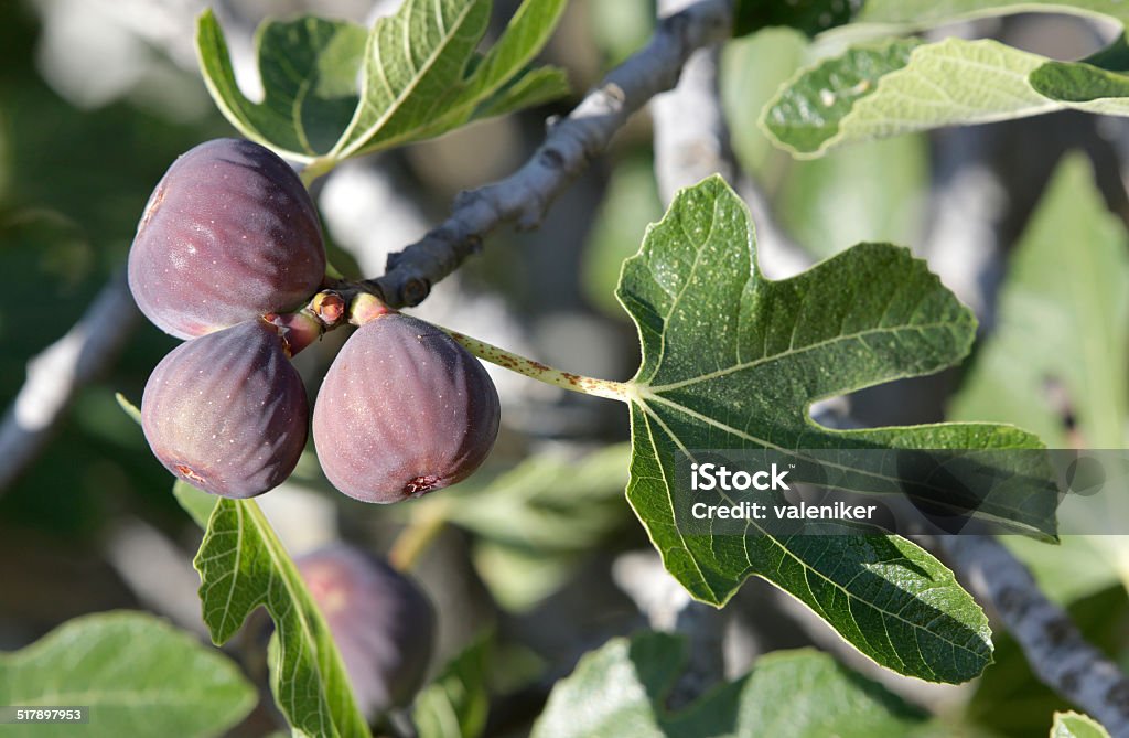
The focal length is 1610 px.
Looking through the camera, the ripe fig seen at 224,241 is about 14.2 inches away.
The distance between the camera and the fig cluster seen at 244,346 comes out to 14.0 inches.
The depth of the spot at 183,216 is 14.3 inches.
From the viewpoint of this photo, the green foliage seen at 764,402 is 15.3 inches away.
